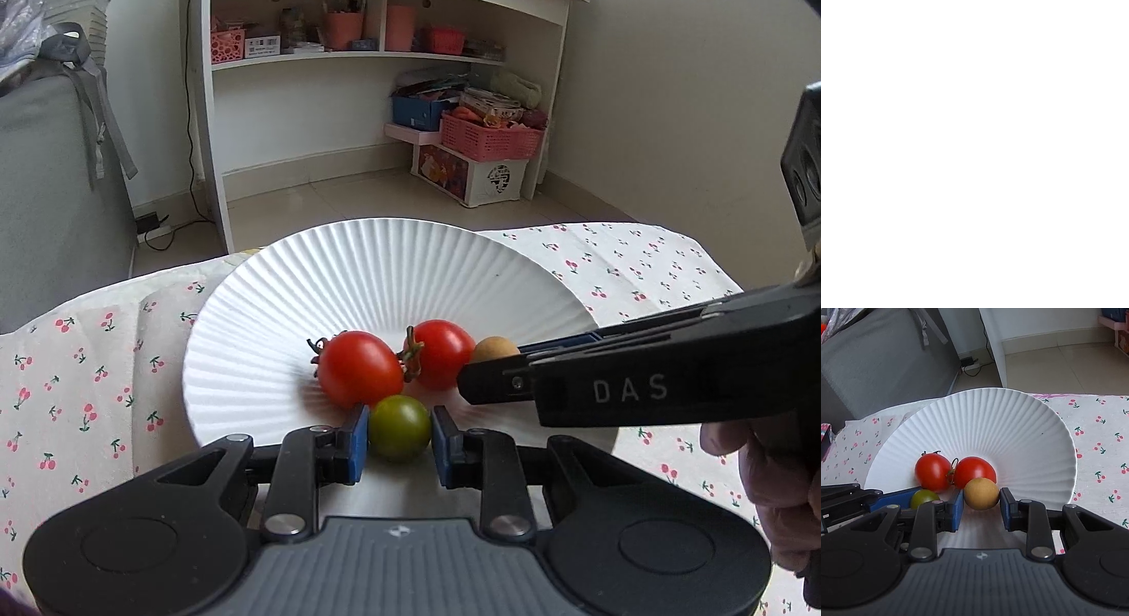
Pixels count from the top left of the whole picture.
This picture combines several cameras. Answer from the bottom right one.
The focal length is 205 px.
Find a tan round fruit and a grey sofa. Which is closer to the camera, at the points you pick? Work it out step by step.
Tan round fruit: pixel (981, 493), depth: about 13.9 cm
Grey sofa: pixel (873, 349), depth: about 43.9 cm
Depths: 13.9 < 43.9
Answer: tan round fruit
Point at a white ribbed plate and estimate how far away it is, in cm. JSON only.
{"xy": [1010, 428], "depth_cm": 21.2}
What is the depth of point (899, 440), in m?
0.236
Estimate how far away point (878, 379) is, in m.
0.466
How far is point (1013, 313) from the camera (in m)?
0.946
